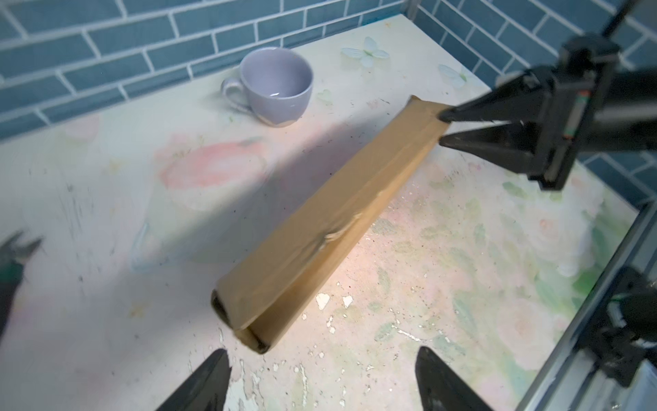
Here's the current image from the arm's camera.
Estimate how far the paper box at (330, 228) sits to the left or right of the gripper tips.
Right 6 mm
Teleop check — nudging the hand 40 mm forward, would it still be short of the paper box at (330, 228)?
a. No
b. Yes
b
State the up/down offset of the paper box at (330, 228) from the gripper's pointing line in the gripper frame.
Up 10 mm
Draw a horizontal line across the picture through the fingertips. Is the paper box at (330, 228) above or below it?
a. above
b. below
a
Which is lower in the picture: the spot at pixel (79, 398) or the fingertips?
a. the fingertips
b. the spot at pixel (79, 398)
b
